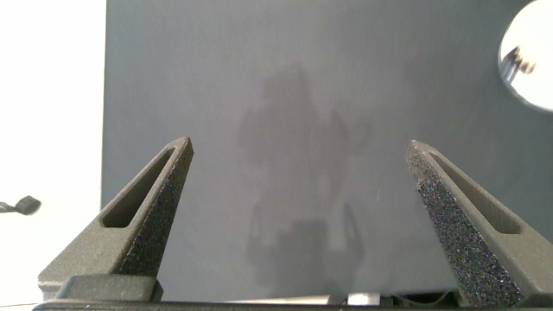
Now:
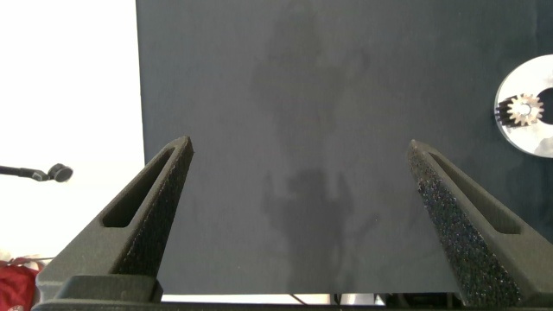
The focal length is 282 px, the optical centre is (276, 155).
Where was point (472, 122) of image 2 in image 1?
[477, 77]
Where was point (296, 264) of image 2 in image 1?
[282, 258]
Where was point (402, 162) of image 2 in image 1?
[402, 126]
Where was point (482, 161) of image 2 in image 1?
[496, 120]
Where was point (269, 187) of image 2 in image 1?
[246, 163]
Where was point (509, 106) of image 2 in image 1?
[518, 52]
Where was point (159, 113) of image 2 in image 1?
[120, 85]
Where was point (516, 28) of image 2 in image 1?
out of view
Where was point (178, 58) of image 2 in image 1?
[145, 27]
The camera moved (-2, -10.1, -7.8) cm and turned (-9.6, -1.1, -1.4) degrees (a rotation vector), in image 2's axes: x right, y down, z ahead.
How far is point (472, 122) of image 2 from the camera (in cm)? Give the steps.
Match in image 1: (477, 77)
Lens distortion: small
With the camera's turn undone = (477, 77) rotated by (9.6, 1.1, 1.4) degrees = (501, 27)
Disparity in y = 27 - 122 = -95 px
Pixels from centre = 27 - 155 = -128 px
Depth = (focal length × move down - pixels from centre × move ahead) / disparity = (282 × (-10.1) - (-128) × (-7.8)) / (-95) = (-2848.2 - 998.4) / (-95) = -3846.6 / (-95) = 40.5 cm
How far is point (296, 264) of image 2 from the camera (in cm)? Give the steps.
Match in image 1: (282, 258)
Lens distortion: small
With the camera's turn undone = (282, 258) rotated by (9.6, 1.1, 1.4) degrees = (285, 207)
Disparity in y = 207 - 264 = -57 px
Pixels from centre = 207 - 155 = 52 px
Depth = (focal length × move down - pixels from centre × move ahead) / disparity = (282 × (-10.1) - 52 × (-7.8)) / (-57) = (-2848.2 - (-405.6)) / (-57) = -2442.6 / (-57) = 42.9 cm
